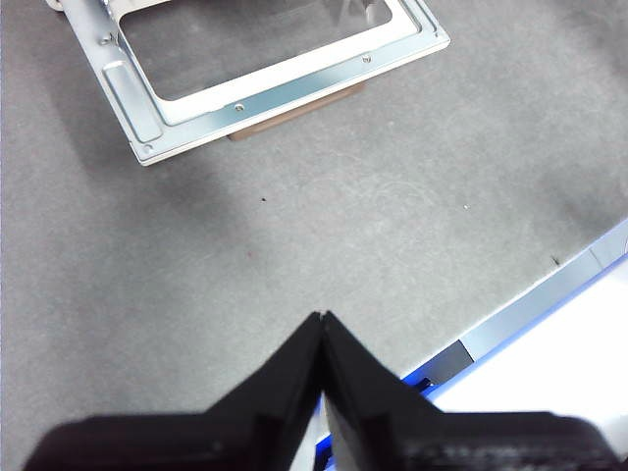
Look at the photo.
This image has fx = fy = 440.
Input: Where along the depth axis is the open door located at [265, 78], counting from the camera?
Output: It's 37.1 centimeters away.
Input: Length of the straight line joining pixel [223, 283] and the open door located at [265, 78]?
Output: My estimate is 17.2 centimeters.
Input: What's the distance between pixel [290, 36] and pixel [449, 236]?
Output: roughly 24.3 centimeters
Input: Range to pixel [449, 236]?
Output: 40.1 centimeters or so.
